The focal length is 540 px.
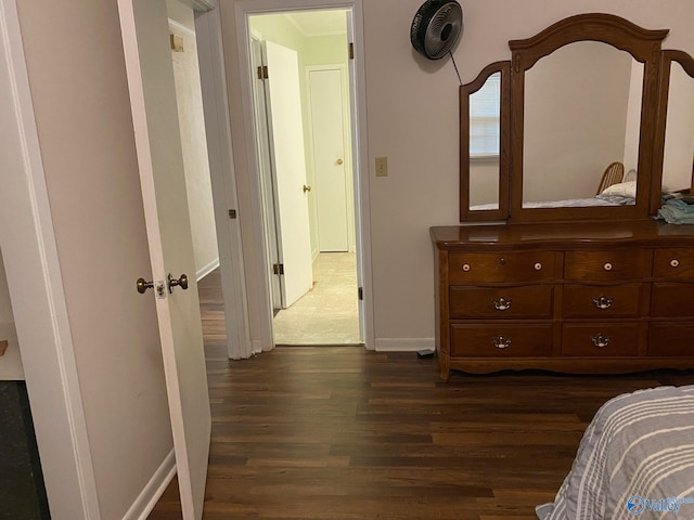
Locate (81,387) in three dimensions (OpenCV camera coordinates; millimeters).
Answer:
(-812, 390, 1646)

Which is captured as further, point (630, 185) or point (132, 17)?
point (630, 185)

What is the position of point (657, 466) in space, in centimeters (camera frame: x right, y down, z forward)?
(69, 46, 120)

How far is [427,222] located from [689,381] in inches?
63.4

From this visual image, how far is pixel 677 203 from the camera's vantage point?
296 cm

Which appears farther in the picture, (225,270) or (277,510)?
(225,270)

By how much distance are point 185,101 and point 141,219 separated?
362 centimetres

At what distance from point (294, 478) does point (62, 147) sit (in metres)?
1.48

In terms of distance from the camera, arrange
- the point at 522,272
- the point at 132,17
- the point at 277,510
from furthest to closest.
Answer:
the point at 522,272 → the point at 277,510 → the point at 132,17

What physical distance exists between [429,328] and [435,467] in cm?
124

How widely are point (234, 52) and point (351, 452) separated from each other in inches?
88.4

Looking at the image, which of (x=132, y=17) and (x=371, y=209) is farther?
(x=371, y=209)

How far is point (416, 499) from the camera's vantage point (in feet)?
6.57

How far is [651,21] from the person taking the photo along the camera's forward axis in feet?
9.41

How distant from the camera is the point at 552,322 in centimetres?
280

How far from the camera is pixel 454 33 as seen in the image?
2867mm

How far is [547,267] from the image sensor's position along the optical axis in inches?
108

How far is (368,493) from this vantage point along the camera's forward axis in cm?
205

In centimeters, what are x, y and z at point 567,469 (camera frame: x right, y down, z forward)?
(88, 83, 213)

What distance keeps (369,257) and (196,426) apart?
5.19 ft

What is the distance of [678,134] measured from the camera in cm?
300

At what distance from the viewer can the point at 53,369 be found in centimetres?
155

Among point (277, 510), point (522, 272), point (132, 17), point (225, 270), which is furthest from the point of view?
point (225, 270)
